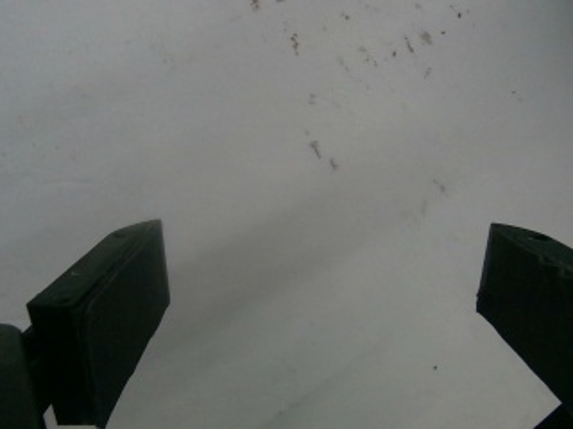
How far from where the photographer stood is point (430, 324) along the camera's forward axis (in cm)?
16.9

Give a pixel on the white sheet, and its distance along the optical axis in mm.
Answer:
(307,134), 158 mm

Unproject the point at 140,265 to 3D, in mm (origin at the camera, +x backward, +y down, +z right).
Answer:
(-83, 11, -31)

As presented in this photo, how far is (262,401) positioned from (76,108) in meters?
0.128

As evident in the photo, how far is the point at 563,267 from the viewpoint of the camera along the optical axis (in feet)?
0.233

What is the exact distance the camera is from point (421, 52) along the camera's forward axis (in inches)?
6.90

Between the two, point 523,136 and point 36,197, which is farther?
point 523,136

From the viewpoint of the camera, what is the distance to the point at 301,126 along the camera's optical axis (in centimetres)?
15.8

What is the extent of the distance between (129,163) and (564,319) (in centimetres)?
13.3

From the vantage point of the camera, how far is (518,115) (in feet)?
0.616

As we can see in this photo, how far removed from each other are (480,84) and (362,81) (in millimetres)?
61

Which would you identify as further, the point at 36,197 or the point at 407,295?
the point at 407,295

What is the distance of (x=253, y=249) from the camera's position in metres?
0.150

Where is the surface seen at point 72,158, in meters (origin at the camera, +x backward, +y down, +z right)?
(-0.135, -0.020, -0.075)

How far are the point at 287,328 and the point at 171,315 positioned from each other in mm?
45

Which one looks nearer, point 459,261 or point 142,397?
point 142,397

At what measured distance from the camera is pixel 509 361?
0.179 metres

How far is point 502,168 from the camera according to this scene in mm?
183
